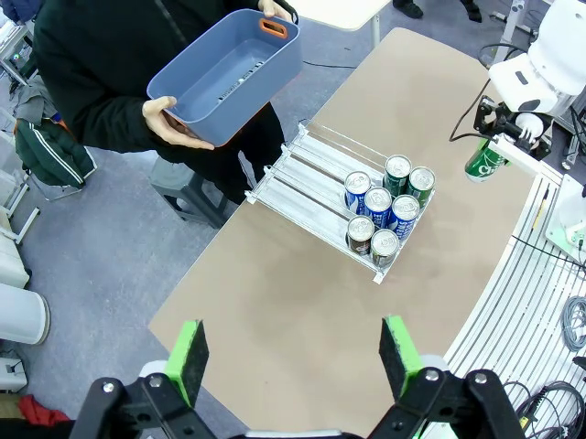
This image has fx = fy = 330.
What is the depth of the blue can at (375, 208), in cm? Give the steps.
Real size ≈ 4.7 cm
Opposite edges: (365, 208), (390, 208)
Apparent size = 390 - 365 = 25 px
Depth = focal length × real size / apparent size = 330 × 4.7 / 25 = 62.0 cm
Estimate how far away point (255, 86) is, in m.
0.560
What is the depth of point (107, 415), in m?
0.075
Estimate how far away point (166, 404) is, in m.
0.086
